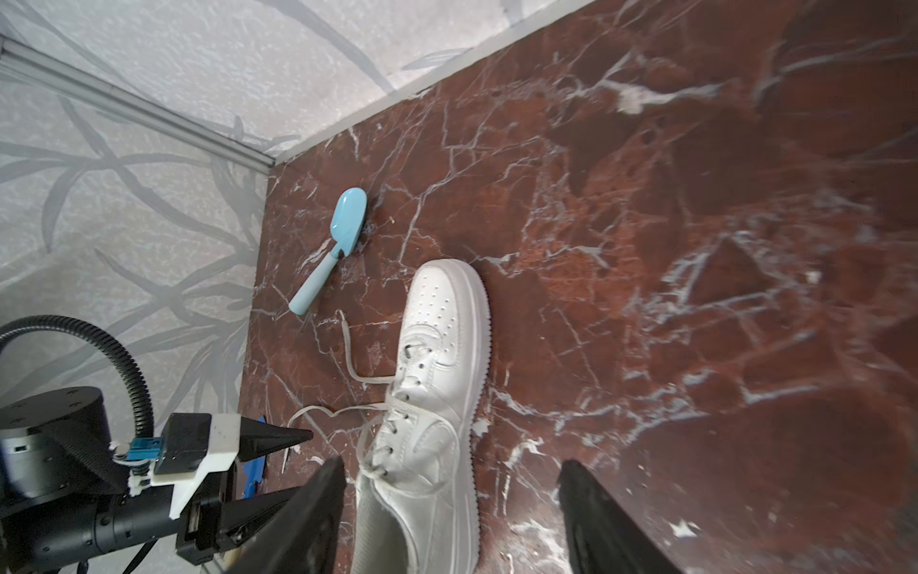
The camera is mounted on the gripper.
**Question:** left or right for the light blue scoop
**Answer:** Left, as far as I can tell.

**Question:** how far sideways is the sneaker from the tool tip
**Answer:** 6 millimeters left, roughly.

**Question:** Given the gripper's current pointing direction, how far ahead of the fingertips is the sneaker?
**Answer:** Roughly 137 millimeters ahead of the tips.

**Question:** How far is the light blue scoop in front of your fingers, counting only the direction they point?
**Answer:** Estimated 393 millimeters.

